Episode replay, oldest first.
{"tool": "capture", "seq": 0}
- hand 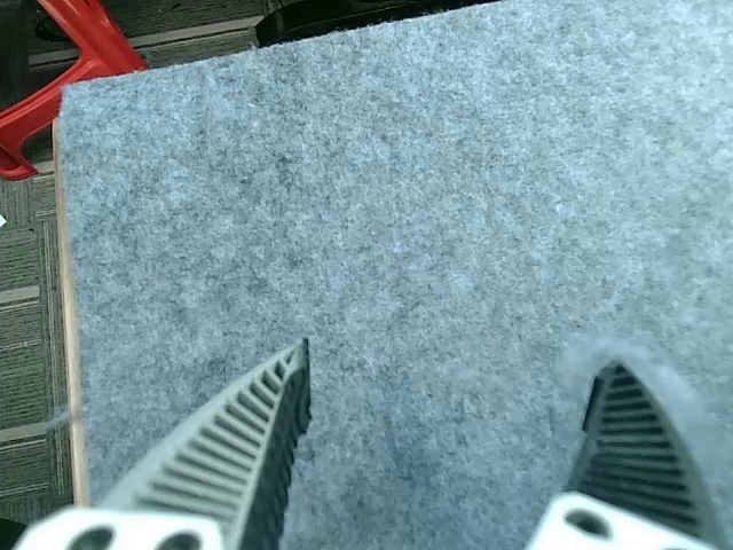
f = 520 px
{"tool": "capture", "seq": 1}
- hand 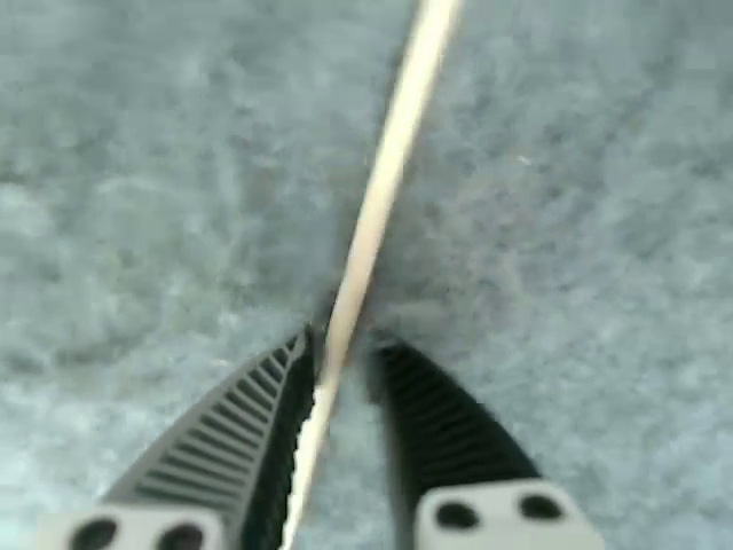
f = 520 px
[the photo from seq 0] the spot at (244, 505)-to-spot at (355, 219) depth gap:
82 millimeters
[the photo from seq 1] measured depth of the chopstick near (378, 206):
103 millimeters
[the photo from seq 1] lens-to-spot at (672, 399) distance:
121 millimeters
